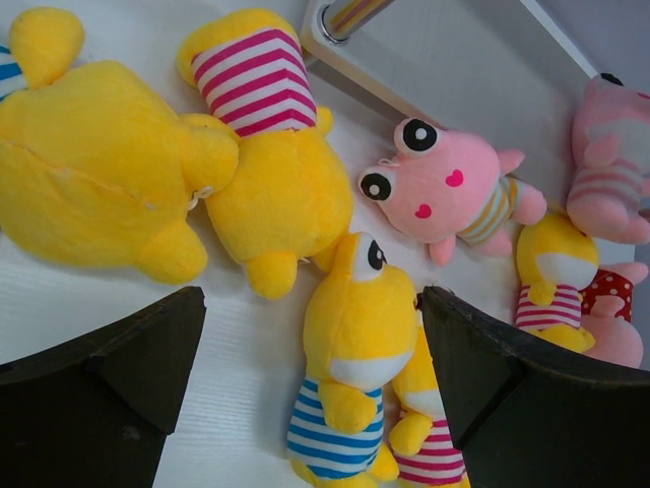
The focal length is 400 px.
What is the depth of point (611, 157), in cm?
42.8
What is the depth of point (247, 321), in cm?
31.9
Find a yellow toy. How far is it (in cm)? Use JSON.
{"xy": [103, 168], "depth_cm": 19.1}
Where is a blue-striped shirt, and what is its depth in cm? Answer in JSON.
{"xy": [335, 454], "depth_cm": 28.2}
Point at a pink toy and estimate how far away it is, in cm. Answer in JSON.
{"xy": [445, 188], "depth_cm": 33.7}
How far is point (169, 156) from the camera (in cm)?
20.9
